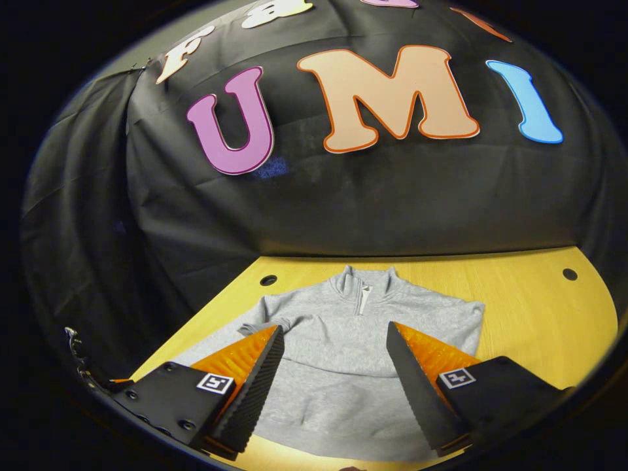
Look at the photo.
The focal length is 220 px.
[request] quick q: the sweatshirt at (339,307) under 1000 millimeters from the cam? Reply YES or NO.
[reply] YES
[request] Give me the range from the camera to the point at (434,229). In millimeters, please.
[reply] 472 millimeters
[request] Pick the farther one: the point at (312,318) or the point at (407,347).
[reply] The point at (312,318)
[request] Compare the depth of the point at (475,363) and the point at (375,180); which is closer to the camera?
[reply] The point at (475,363)
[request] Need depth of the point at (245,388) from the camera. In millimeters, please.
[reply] 68 millimeters
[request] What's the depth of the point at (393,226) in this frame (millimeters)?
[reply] 511 millimeters
